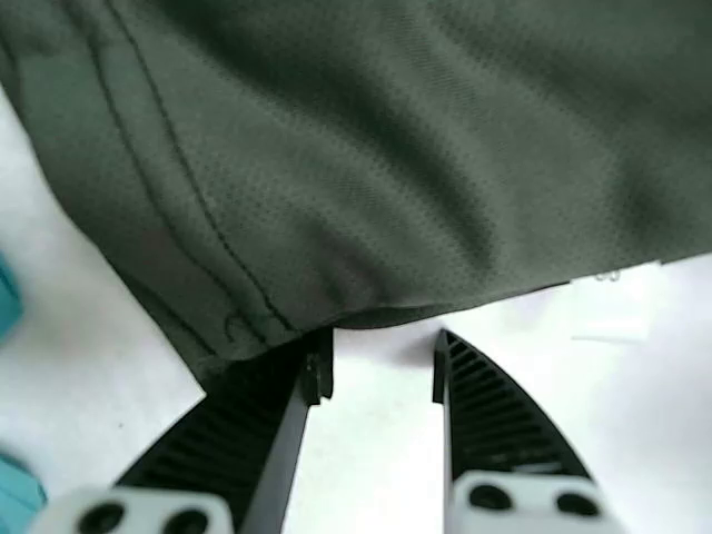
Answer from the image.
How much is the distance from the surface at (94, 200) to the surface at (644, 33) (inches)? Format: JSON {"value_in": 4.3}
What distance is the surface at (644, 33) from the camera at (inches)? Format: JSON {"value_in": 3.7}
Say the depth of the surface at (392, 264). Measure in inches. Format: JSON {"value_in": 3.8}
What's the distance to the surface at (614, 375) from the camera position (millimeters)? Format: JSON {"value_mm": 126}
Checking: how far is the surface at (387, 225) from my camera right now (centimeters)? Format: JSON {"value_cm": 9.6}
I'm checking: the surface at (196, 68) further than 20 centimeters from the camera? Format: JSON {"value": false}
